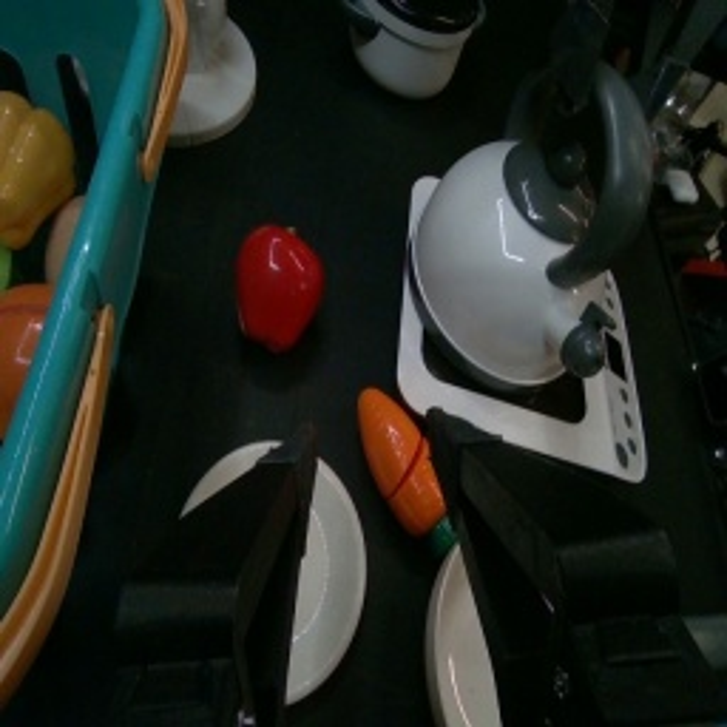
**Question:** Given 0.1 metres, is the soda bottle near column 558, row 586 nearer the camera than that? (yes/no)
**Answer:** not in frame

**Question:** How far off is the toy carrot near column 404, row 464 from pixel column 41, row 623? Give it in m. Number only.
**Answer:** 0.17

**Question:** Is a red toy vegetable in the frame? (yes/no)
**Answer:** yes

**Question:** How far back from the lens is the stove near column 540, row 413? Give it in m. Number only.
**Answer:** 0.28

